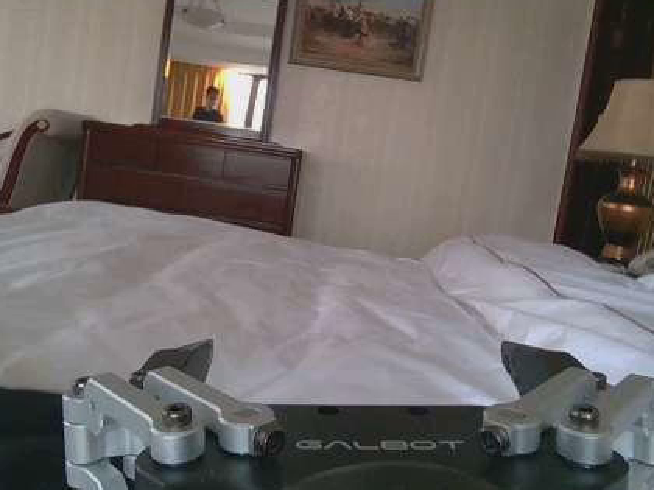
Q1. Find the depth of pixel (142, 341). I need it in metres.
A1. 0.676 m.

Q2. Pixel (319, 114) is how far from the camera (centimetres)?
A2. 363.2 cm.

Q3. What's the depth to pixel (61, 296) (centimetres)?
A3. 78.1 cm.

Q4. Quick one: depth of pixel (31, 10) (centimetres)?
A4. 355.1 cm.

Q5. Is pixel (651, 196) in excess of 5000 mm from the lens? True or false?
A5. False.

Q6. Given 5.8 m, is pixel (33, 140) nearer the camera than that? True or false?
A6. True.

